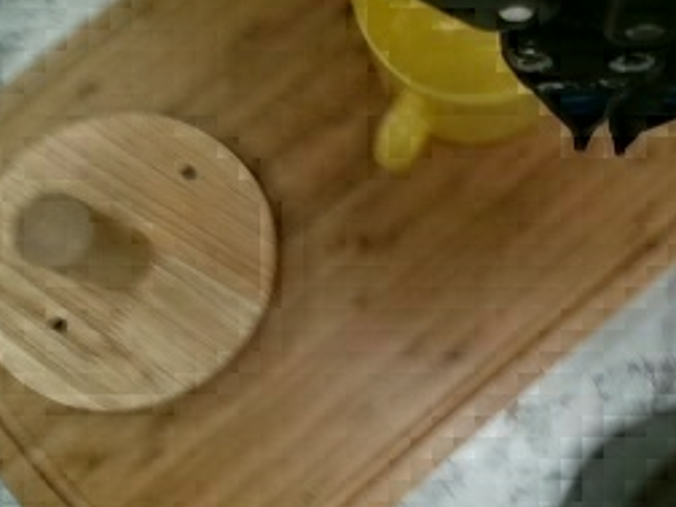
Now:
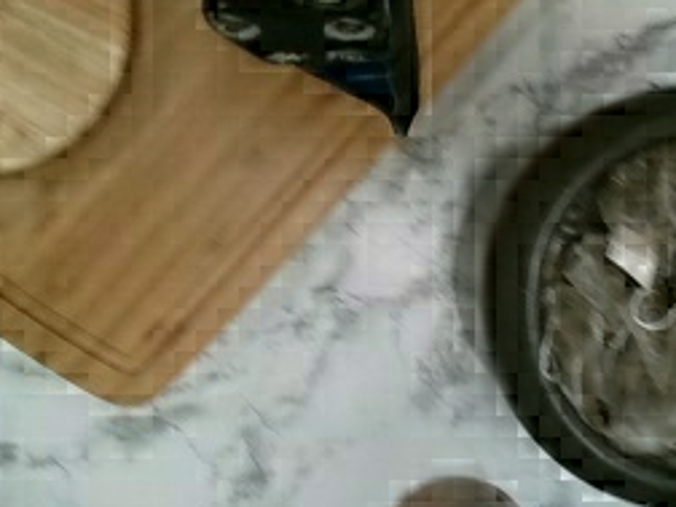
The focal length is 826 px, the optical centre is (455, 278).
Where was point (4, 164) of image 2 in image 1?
[122, 403]
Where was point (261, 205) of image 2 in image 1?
[363, 462]
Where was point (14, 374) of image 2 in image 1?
out of view
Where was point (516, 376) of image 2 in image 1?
out of view
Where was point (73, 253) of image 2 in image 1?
[170, 493]
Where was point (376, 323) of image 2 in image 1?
out of view
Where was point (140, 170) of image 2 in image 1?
[251, 415]
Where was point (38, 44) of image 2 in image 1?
[179, 290]
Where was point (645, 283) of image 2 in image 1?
out of view
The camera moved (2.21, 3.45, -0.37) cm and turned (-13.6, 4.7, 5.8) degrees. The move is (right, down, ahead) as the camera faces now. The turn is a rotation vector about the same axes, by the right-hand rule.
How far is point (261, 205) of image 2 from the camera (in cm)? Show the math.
Same point in image 1: (363, 462)
Lens distortion: small
With the camera's turn undone = (363, 462) rotated by (13.6, -4.7, -5.8) degrees = (306, 276)
Parallax in y = 276 - 205 = 71 px
Pixels from centre = 276 - 278 = -2 px
Depth = (focal length × move down - pixels from centre × move ahead) / parallax = (826 × 3.45 - (-2) × (-0.37)) / 71 = (2849.7 - 0.74) / 71 = 2848.96 / 71 = 40.1 cm
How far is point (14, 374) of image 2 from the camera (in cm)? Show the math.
Same point in image 1: out of view, so can't triangulate
Estimated depth ≈ 41.8 cm
